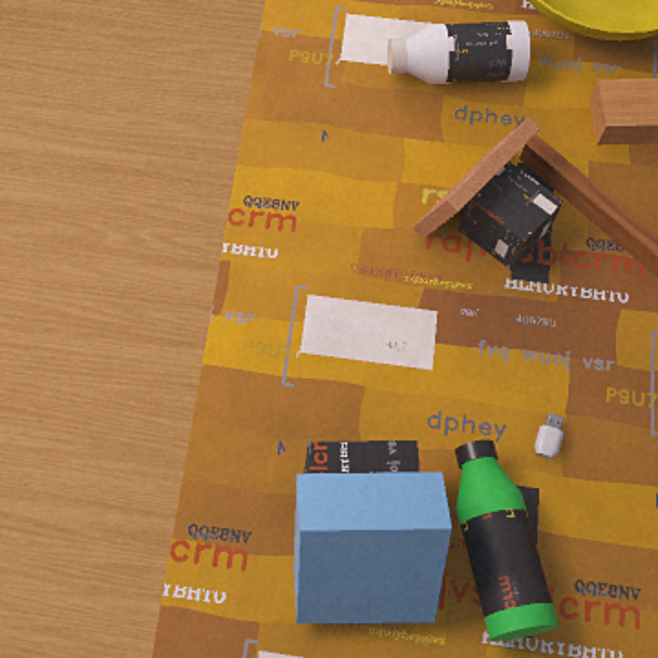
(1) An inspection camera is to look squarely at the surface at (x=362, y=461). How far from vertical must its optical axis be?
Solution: 0 deg
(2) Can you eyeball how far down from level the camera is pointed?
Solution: 66 deg
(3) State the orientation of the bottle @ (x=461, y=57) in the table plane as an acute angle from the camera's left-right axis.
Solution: 4 deg
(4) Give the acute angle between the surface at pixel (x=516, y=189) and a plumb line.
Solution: 90 deg
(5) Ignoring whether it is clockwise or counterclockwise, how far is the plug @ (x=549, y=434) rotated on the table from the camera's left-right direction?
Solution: 71 deg
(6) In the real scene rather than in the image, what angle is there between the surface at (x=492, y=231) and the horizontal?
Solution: 89 deg
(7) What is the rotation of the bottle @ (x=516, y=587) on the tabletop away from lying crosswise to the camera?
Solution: 78 deg
